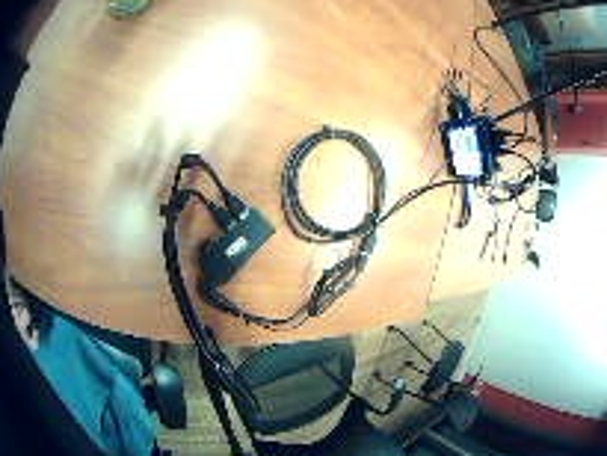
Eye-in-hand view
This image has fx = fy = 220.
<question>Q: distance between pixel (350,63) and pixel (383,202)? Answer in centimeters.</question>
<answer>Around 21 centimeters, point to point.</answer>
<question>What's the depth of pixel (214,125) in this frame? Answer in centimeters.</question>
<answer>Roughly 23 centimeters.</answer>
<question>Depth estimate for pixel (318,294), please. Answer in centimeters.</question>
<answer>That's 29 centimeters.</answer>
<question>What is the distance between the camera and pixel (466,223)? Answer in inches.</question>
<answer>Close to 17 inches.</answer>
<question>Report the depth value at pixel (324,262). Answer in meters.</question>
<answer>I'd say 0.31 meters.</answer>
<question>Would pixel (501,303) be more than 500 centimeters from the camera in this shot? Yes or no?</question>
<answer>no</answer>
